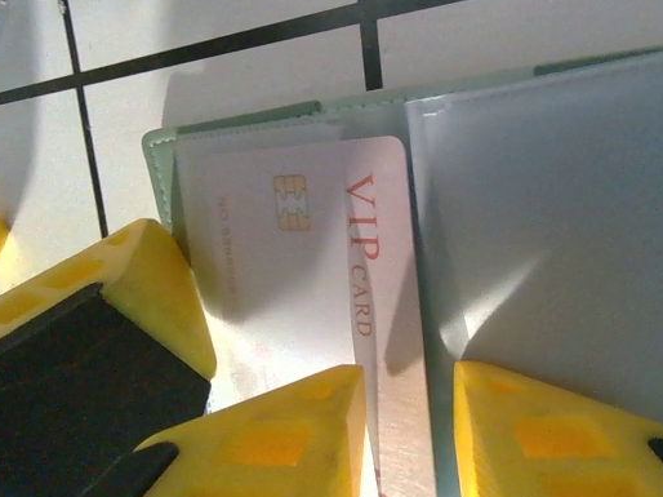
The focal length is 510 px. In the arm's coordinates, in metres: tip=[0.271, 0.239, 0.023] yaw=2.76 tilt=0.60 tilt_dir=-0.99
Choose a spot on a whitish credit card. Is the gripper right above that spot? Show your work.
Whitish credit card: pixel (293, 261)
Going straight down, the gripper lands at: (421, 377)
Offset right in the image ≈ -0.031 m
Offset up in the image ≈ 0.020 m
Image right, in the arm's axes = (cos(yaw), sin(yaw)) = (cos(2.76), sin(2.76)) = (-0.928, 0.372)
Image up, in the arm's axes = (-sin(yaw), cos(yaw)) = (-0.372, -0.928)
Move = offset right · image right + offset up · image up = -0.031 · (-0.928, 0.372) + 0.020 · (-0.372, -0.928) = (0.021, -0.030) m
New position = tip + move = (0.271, 0.239) + (0.021, -0.030) = (0.292, 0.209) m
Length of the move = √(0.021² + (-0.030)²) = 0.037 m
Lined up (within 0.02 m)? 0.037 ≥ 0.02, so no
